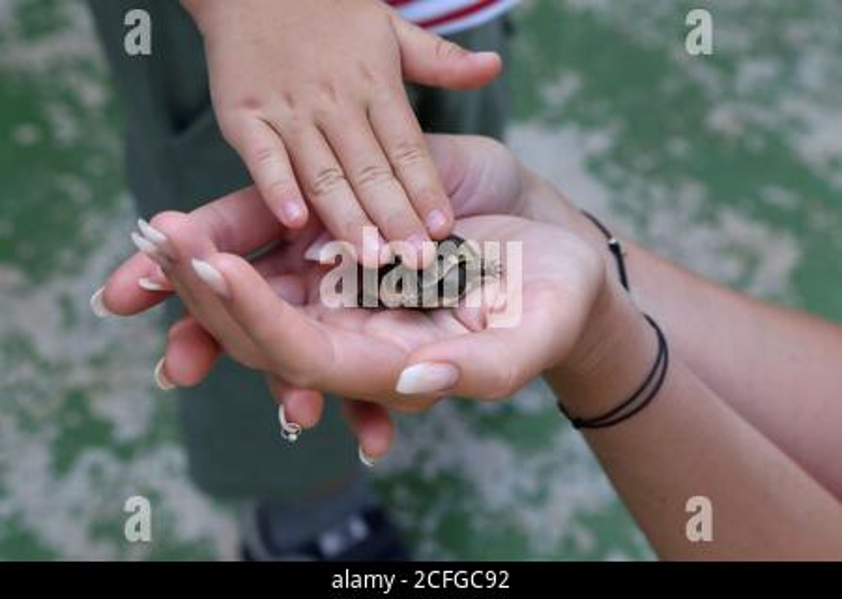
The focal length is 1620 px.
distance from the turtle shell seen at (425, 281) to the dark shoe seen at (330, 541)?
approx. 31.8 cm

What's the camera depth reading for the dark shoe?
approx. 89.7 cm

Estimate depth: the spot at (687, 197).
approx. 109.2 cm

